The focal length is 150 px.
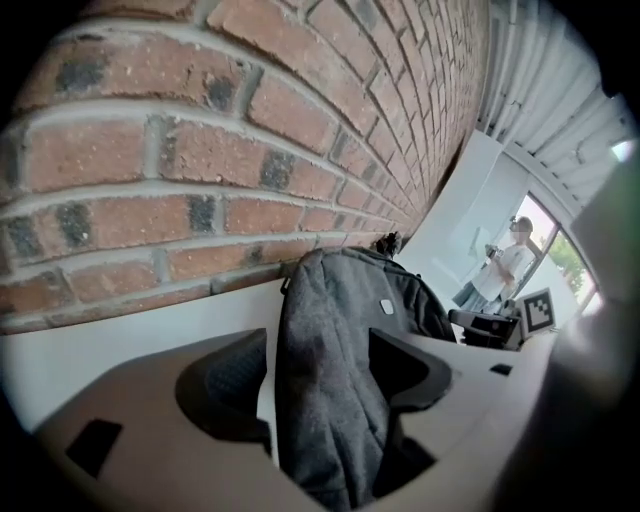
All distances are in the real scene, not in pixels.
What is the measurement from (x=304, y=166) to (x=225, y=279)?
0.188 m

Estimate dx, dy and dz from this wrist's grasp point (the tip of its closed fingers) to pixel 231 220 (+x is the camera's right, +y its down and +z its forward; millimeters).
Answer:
(-106, -93, 41)

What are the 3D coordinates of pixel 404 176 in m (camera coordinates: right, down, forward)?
(0.266, -0.250, 0.407)

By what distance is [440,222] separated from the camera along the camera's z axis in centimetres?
102.3

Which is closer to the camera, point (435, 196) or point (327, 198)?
point (327, 198)

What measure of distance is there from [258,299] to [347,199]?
0.241 meters

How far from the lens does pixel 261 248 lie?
211 millimetres

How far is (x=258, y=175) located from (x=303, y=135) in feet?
0.219

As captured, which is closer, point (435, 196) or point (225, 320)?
point (225, 320)

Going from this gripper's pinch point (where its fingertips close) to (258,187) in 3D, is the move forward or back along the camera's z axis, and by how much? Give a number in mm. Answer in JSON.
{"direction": "forward", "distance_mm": 39}

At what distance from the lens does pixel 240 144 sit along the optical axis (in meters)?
0.107

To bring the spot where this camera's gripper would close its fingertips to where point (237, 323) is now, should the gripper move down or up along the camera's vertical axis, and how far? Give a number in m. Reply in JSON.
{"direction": "down", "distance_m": 0.038}

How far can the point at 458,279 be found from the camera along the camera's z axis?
3.280 ft

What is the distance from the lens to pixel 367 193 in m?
0.320

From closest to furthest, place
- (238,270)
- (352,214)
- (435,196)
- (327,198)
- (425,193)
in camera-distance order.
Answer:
(238,270), (327,198), (352,214), (425,193), (435,196)

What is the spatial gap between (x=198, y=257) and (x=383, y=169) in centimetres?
37.6

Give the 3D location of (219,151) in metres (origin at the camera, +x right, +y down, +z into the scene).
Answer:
(-0.085, -0.089, 0.099)

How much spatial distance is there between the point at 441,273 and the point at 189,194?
1.527 metres

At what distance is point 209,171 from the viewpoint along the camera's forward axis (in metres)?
0.104

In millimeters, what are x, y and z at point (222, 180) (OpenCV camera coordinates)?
(-91, -70, 118)

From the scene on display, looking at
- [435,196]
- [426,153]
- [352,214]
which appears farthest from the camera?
[435,196]

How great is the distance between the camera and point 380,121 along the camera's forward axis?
192 millimetres

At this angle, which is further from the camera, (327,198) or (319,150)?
(327,198)

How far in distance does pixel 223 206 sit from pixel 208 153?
0.054 meters

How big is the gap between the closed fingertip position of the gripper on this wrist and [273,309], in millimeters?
139

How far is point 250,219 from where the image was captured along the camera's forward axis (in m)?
0.168

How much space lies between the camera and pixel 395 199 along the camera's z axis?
480mm
